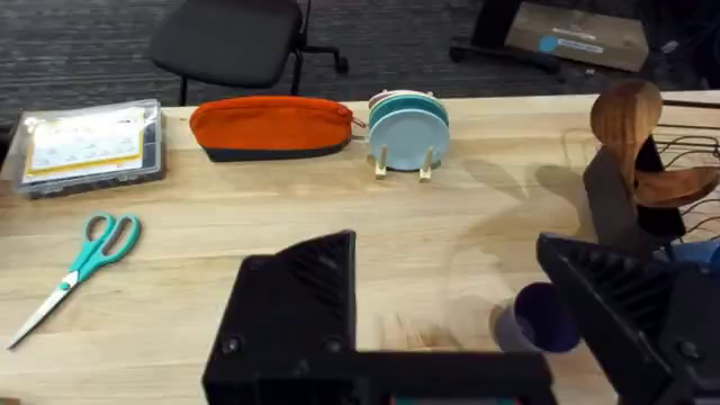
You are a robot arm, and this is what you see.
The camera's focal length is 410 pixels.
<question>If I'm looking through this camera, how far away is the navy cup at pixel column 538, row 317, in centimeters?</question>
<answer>Somewhere near 50.5 centimeters.</answer>
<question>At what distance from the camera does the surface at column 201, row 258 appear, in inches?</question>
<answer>The surface at column 201, row 258 sits about 22.4 inches away.</answer>
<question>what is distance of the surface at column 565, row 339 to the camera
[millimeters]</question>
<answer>Roughly 454 millimeters from the viewpoint.</answer>
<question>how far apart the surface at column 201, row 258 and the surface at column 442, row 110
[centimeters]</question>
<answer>Around 38.9 centimeters, point to point.</answer>
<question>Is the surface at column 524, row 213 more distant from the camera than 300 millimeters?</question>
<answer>Yes</answer>
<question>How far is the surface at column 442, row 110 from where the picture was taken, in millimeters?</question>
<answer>It's 558 millimeters away.</answer>
